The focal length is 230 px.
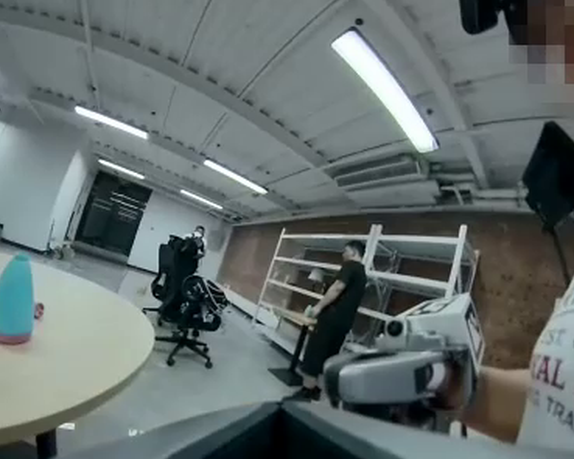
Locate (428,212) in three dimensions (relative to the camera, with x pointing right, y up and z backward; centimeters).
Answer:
(180.4, 27.8, -284.5)

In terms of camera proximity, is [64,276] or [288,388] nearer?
[64,276]

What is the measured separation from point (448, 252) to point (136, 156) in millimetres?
6402

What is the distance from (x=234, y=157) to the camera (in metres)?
4.18

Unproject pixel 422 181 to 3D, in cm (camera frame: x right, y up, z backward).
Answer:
(151.9, 59.3, -254.1)

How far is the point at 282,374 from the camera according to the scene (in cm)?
229.5

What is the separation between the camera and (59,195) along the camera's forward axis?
3.86 metres

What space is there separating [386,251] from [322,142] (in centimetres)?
159.6

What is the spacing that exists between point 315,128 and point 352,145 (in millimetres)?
497

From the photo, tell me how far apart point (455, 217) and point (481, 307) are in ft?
3.62

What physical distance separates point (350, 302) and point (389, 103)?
161.0 cm

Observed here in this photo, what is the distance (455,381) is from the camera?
0.437 ft

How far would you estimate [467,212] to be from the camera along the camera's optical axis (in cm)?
245.0

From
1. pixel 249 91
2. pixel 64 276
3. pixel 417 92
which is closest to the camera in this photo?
pixel 64 276

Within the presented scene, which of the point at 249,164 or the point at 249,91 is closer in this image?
the point at 249,91

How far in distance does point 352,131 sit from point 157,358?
3104 millimetres

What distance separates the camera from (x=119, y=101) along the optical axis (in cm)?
308.6

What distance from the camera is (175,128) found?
3629 millimetres

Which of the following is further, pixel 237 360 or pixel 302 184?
pixel 302 184

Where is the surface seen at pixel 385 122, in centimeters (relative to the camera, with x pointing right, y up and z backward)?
(100.2, 113.6, -235.7)

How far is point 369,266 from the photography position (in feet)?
8.30

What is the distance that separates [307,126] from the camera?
9.396 ft

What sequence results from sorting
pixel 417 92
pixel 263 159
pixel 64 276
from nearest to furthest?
pixel 64 276 → pixel 417 92 → pixel 263 159
